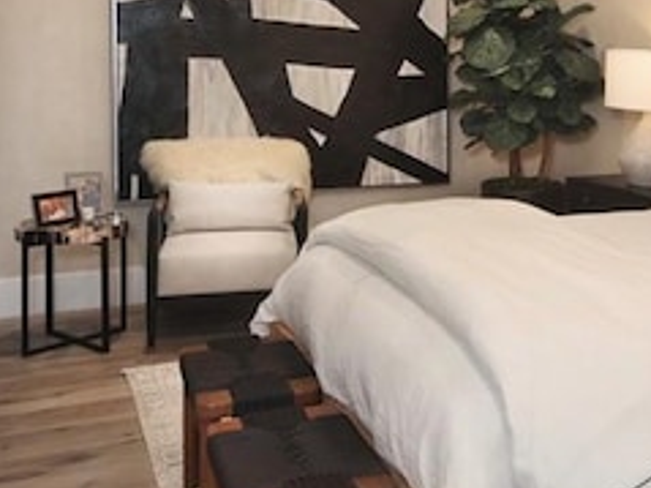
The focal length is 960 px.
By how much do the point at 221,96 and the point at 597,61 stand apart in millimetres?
2107

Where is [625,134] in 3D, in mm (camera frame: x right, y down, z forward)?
(1686, -616, 5208)

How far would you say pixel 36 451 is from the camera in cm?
348

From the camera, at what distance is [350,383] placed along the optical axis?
7.92 feet

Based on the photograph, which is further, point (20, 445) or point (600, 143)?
point (600, 143)

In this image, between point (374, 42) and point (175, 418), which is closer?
point (175, 418)

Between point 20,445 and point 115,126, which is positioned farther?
point 115,126

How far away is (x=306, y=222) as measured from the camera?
4872 mm

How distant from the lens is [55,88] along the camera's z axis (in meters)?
5.18

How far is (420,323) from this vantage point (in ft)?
7.39

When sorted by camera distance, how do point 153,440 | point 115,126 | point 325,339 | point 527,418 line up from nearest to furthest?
point 527,418, point 325,339, point 153,440, point 115,126

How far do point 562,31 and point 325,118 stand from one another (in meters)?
1.47

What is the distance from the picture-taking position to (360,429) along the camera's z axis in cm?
236

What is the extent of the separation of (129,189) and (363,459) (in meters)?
3.45

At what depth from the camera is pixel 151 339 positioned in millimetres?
4586

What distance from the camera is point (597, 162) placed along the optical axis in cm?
547

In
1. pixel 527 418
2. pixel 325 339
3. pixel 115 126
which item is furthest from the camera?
pixel 115 126

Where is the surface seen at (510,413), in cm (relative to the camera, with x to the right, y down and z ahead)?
(35, 32, 180)

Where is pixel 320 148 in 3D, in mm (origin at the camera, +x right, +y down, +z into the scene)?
(-12, -543, 5553)

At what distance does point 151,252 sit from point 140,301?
3.03 feet

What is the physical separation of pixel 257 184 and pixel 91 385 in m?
1.24

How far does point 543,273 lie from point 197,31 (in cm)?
350

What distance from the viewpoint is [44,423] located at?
374 centimetres
